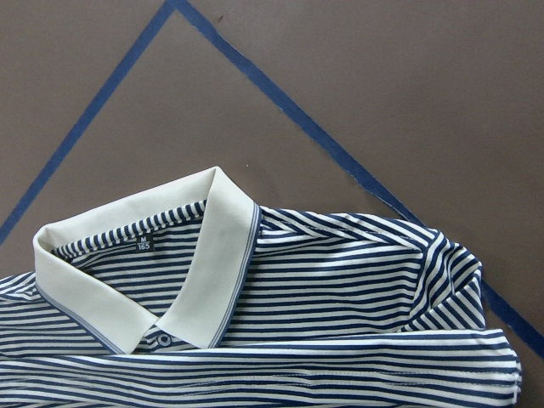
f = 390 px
Tell me the distance from the camera to the spot at pixel (x=400, y=81). In centimetres, please. Just the number. 24.8
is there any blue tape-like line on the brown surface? yes, there is
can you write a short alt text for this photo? a navy and white striped polo shirt with a pale collar lies on a brown surface marked with blue lines.
Depth of the collar at (x=212, y=255) from the viewer in centimetres? Just the number. 27.0
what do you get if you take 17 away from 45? 45 minus 17 is 28.
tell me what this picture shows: it shows a striped shirt with an off-white collar, partly folded on a brown surface with blue lines forming a corner.
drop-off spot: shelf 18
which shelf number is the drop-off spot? shelf 18
